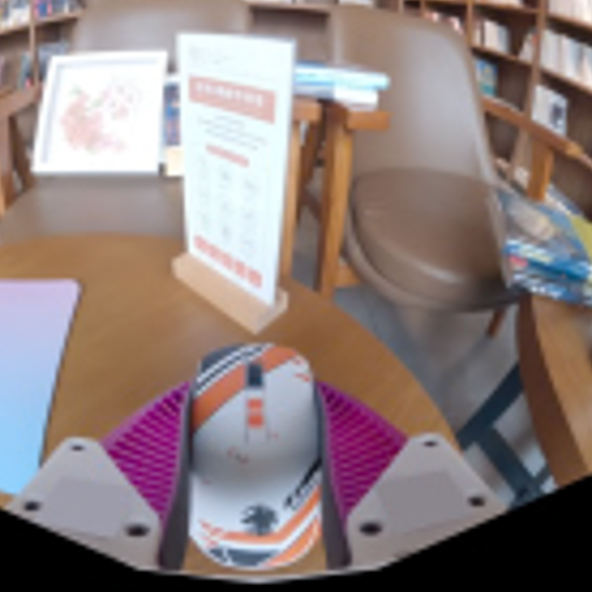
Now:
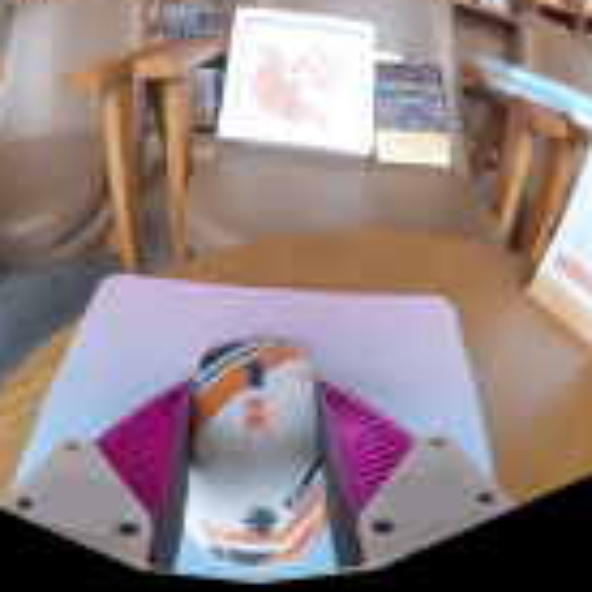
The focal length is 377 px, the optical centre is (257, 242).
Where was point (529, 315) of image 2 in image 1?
[165, 294]
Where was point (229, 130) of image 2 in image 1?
[42, 166]
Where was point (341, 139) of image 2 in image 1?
[133, 161]
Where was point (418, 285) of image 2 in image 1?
[68, 273]
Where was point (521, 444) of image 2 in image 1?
[90, 400]
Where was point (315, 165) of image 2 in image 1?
[105, 187]
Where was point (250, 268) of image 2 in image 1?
out of view
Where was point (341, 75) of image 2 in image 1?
[135, 103]
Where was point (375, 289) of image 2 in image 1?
[34, 278]
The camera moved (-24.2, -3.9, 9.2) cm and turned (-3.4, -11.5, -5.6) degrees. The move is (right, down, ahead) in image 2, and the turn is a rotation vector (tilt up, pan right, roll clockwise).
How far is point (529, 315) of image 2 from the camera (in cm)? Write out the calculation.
Match in image 1: (165, 294)
Lens distortion: too large to triangulate
Estimated depth ≈ 24.4 cm
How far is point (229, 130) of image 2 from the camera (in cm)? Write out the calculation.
Match in image 1: (42, 166)
Lens distortion: too large to triangulate
Estimated depth ≈ 67.3 cm
